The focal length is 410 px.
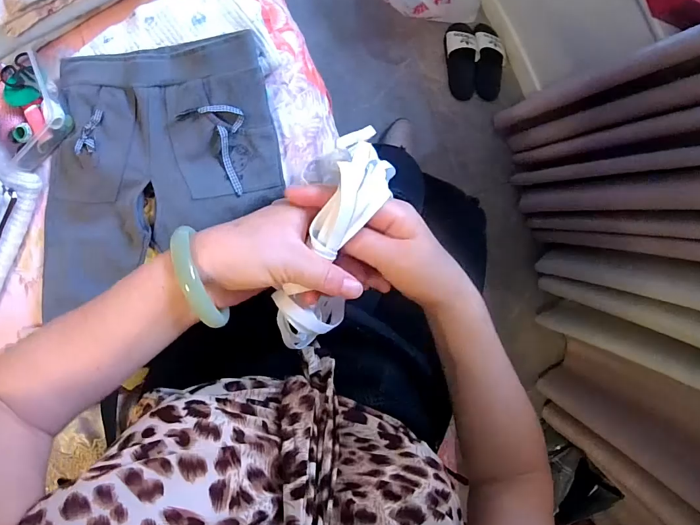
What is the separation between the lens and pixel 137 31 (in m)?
0.408

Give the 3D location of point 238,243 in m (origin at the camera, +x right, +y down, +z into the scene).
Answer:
(-0.072, -0.012, 0.255)

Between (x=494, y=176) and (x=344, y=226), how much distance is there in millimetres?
972

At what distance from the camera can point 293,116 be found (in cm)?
49.4

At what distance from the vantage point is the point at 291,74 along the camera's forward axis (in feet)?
1.608

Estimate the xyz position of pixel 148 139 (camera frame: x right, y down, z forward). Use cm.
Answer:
(-23.4, -15.0, 42.4)

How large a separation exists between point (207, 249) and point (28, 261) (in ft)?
1.336

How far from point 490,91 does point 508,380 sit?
102.5 cm

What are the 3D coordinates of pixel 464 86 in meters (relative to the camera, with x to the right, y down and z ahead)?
(0.355, -0.496, 1.068)

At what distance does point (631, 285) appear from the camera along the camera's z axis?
2.566 ft

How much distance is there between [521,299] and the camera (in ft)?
3.796

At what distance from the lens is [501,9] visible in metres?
1.016

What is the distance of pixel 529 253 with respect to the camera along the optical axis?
1.108 meters

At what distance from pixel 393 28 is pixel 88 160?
935 millimetres

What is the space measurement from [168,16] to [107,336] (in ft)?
1.354

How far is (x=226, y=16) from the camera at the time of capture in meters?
0.415

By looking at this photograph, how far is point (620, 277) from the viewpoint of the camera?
31.90 inches
